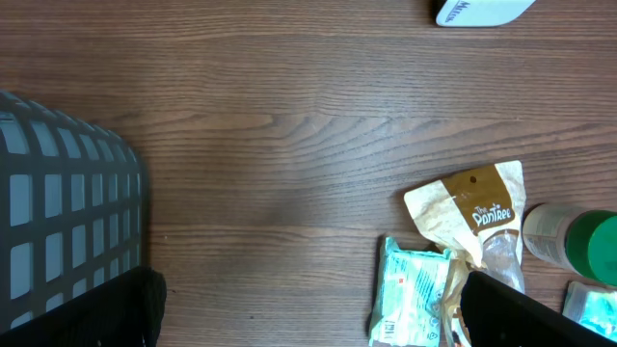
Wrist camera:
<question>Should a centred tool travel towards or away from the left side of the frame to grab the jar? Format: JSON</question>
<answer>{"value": "away from"}</answer>
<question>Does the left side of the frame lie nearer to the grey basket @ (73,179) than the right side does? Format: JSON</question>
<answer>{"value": "yes"}</answer>
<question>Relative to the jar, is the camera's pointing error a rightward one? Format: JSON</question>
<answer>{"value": "no"}</answer>
